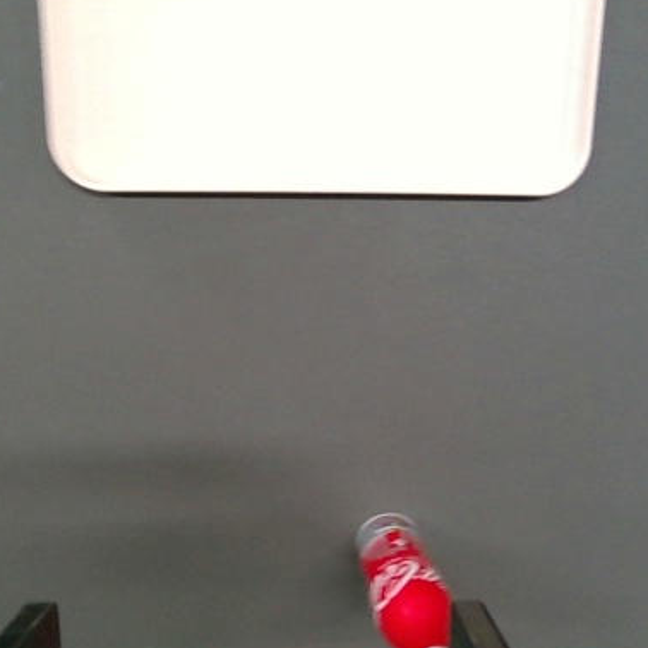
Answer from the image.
If the gripper heads right from where it is now, is it moving toward the tray at 319,81?
(A) No (B) Yes
Answer:
(B) Yes
Assuming the tray at 319,81 stays put, should the bottle be carried down or up in the picture to reach it?
(A) down (B) up
Answer:
(B) up
Judging by the photo, are the gripper fingertips left of the bottle or right of it?
(A) left (B) right
Answer:
(A) left
Advancing 200 millimetres: do the gripper fingertips stop short of the tray at 319,81?
(A) Yes (B) No
Answer:
(A) Yes
